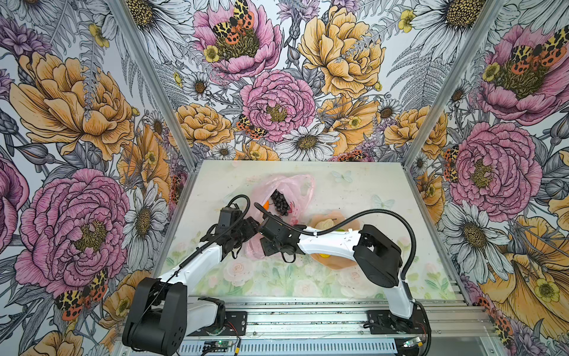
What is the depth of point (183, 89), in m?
0.951
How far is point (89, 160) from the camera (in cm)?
62.9
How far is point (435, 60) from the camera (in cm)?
87.6
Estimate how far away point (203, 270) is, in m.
0.546
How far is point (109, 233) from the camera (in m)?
0.703
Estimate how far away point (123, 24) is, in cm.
74.5
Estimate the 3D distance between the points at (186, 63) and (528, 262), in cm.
130.7
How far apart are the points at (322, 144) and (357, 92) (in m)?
0.307
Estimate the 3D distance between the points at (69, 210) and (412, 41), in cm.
119.9
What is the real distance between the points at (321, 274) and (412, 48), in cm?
91.8
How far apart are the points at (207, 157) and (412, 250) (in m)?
1.085
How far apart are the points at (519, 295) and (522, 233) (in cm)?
18.6
